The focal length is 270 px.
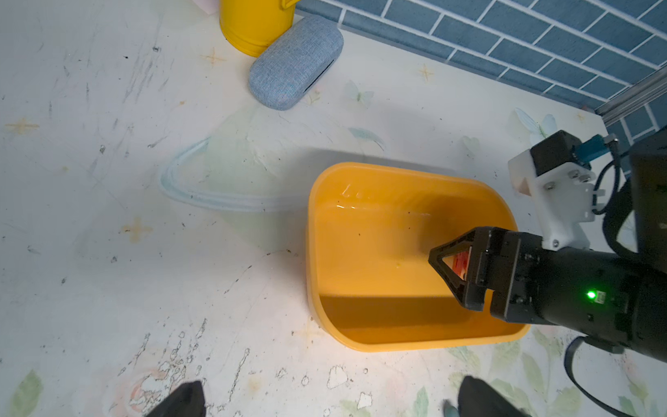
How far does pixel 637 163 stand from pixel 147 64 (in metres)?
0.419

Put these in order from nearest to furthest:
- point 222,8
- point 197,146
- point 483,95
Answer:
point 197,146
point 222,8
point 483,95

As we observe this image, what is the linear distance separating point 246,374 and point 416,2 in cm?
52.5

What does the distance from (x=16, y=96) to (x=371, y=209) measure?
36.6 centimetres

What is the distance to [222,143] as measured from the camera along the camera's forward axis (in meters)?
0.311

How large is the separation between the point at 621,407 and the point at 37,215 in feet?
2.328

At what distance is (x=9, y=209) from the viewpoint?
0.229 metres

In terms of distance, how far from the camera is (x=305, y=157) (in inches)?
13.29

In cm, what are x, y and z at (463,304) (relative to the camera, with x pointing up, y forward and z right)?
(-7.5, 22.1, 10.7)

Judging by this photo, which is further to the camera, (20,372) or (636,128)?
(636,128)

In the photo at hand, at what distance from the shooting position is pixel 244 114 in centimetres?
33.3

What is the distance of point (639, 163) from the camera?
128 millimetres

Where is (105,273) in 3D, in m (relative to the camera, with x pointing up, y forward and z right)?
(-0.053, 0.233, -0.198)

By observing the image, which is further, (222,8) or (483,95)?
(483,95)

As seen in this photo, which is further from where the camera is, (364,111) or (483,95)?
(483,95)

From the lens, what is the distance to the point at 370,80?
0.422 m

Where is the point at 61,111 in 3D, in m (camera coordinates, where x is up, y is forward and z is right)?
(0.088, 0.271, -0.265)

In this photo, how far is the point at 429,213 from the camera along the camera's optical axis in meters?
0.357

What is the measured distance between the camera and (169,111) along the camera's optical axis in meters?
0.305

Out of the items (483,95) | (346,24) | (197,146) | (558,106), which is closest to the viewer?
(197,146)

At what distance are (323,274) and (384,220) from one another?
0.333ft

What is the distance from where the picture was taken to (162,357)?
223 mm

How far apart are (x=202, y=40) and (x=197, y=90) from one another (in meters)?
0.073
